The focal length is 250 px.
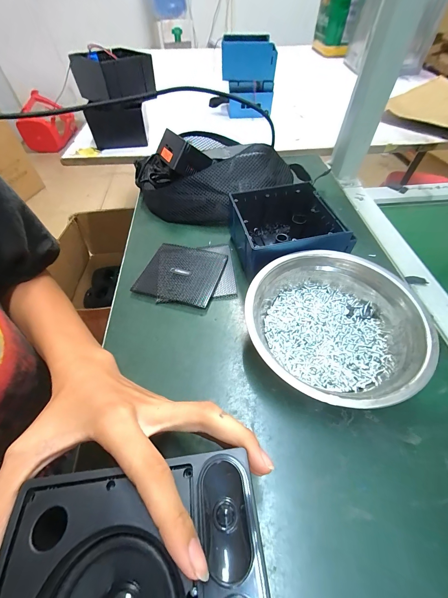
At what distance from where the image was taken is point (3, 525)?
0.14 m

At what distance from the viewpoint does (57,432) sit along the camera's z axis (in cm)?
17.0

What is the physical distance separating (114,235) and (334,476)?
3.229 feet

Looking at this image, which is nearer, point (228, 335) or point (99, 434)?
point (99, 434)

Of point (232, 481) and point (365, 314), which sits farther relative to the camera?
point (365, 314)

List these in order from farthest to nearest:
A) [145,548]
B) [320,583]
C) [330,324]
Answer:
[330,324] → [320,583] → [145,548]

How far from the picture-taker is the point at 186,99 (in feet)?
2.41

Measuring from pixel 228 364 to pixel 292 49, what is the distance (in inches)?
71.90

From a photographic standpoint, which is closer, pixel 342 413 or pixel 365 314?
pixel 342 413

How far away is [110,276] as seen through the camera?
1.02 meters

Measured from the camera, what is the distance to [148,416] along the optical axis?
6.94 inches

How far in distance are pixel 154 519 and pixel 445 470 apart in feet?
0.79

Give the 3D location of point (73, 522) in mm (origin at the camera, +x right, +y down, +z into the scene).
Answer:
(-84, 125, 139)

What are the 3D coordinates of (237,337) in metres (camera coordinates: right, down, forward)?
(0.016, 0.046, 0.295)

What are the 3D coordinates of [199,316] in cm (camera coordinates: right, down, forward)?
(-3.1, 2.2, 31.6)

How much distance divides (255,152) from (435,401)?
0.40 meters

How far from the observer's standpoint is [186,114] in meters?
0.77

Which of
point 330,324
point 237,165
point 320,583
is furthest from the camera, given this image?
point 237,165

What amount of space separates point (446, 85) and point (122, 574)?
130.4 centimetres

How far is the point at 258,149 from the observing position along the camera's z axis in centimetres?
39.8

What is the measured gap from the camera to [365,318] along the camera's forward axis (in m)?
0.28

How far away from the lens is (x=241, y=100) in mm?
720

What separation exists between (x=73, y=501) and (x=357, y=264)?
0.32m
